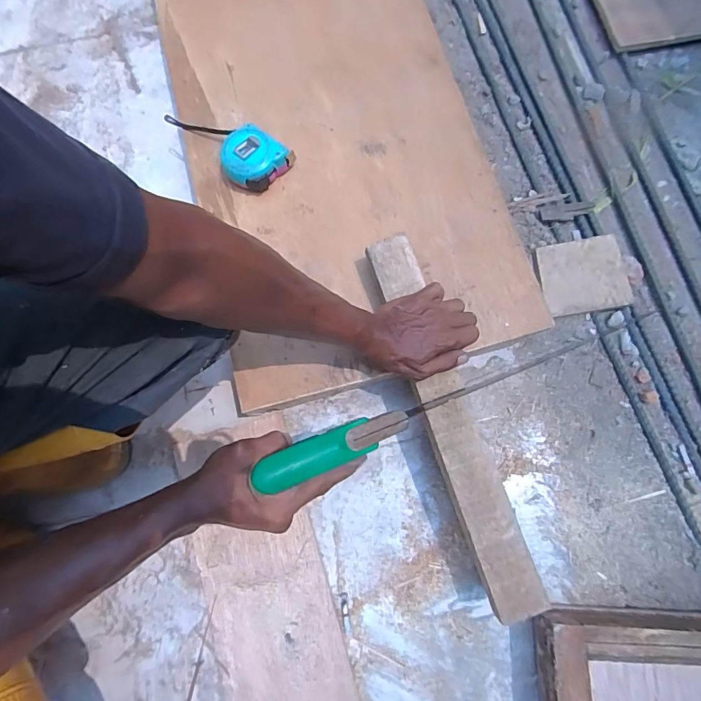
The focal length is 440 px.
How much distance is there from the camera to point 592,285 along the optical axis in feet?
2.011

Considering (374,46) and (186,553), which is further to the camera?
(374,46)

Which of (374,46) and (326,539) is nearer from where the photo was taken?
(326,539)

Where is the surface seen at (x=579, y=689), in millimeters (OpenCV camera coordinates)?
(238, 352, 454)

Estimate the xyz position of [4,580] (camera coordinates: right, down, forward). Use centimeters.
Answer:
(-23.7, 15.8, 29.9)

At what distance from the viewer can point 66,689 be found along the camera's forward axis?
20.44 inches

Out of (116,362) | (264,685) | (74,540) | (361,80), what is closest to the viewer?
(74,540)

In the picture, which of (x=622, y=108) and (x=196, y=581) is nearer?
(x=196, y=581)

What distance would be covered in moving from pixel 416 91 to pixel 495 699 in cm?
80.9

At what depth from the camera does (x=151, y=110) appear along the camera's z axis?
0.747 metres

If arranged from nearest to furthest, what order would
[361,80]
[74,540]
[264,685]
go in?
[74,540] < [264,685] < [361,80]

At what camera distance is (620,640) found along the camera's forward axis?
1.523 ft

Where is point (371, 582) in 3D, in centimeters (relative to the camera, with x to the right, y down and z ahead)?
(2.7, 29.0, 54.6)

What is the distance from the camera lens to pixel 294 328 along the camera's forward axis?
0.395m

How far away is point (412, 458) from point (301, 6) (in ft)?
2.298

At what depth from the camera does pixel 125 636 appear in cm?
53.6

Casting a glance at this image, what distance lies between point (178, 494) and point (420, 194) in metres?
0.478

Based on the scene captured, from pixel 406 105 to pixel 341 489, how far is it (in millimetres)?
553

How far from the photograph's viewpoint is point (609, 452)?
57.7cm

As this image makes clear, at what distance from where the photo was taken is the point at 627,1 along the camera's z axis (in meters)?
0.746

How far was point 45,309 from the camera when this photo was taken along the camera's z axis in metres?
0.362

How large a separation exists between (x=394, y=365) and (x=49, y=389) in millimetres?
323

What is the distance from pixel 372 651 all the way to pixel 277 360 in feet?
1.220
